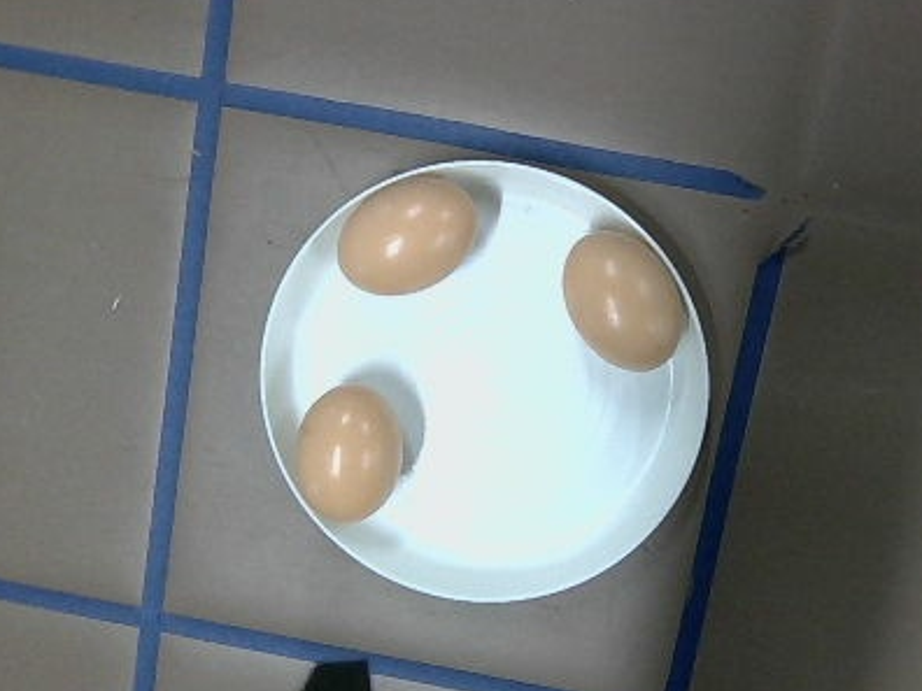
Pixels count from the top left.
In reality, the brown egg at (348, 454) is 0.042 m wide.
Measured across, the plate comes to 0.189 m.
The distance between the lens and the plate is 0.461 m.
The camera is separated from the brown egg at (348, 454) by 0.432 m.
